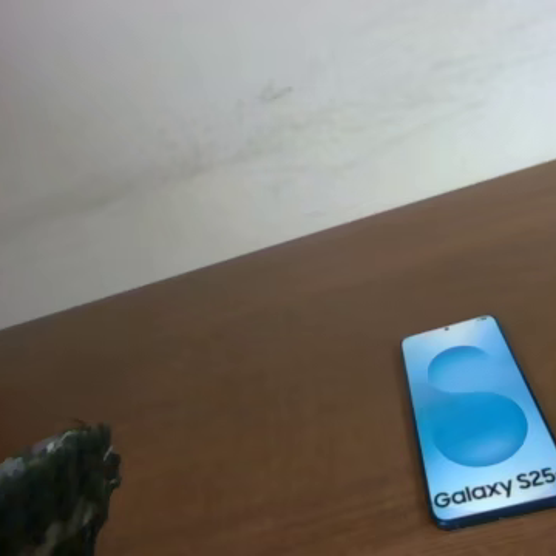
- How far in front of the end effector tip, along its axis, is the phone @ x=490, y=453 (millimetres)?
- 144 millimetres
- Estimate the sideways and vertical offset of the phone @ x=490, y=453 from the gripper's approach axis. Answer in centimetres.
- right by 8.0 centimetres, down by 14.4 centimetres
